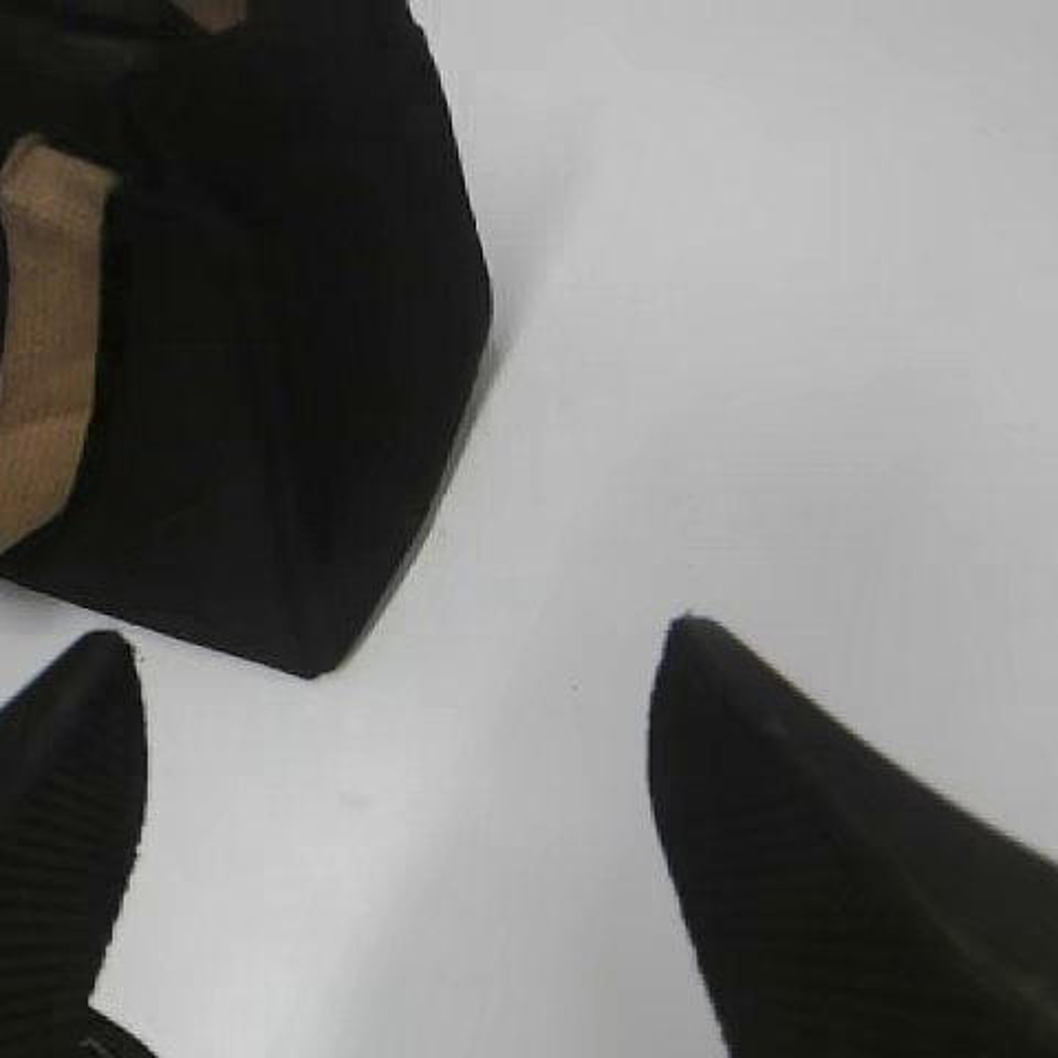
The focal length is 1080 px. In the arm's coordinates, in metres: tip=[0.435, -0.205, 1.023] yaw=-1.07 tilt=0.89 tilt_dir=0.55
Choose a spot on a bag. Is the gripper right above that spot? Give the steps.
Bag: at (93, 296)
Going straight down, the gripper lands at: (435, 918)
Gap right in the image ≈ -0.068 m
Gap up in the image ≈ 0.113 m
Image right, in the arm's axes = (cos(yaw), sin(yaw)) = (cos(-1.07), sin(-1.07)) = (0.480, -0.877)
Image up, in the arm's axes = (-sin(yaw), cos(yaw)) = (0.877, 0.480)
Move = gap right * image right + gap up * image up = -0.068 * (0.480, -0.877) + 0.113 * (0.877, 0.480) = (0.066, 0.114) m
Goal = tip + move = (0.435, -0.205) + (0.066, 0.114) = (0.501, -0.091) m
Length of the move = sqrt(0.066^2 + 0.114^2) = 0.132 m
Lined up (within 0.02 m)? 0.132 >= 0.02, so no
